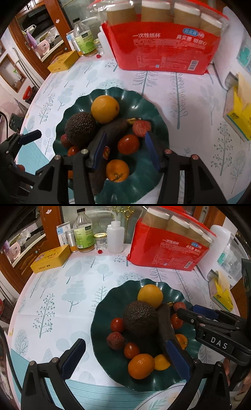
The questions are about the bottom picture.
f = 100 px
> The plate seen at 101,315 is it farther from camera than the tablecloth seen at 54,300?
No
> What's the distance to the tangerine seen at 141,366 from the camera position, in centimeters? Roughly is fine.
About 12 cm
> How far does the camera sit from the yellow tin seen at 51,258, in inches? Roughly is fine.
About 9 in
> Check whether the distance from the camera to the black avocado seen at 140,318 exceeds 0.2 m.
No
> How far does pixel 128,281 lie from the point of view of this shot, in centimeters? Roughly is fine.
About 21 cm
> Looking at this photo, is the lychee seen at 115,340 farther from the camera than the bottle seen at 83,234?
No
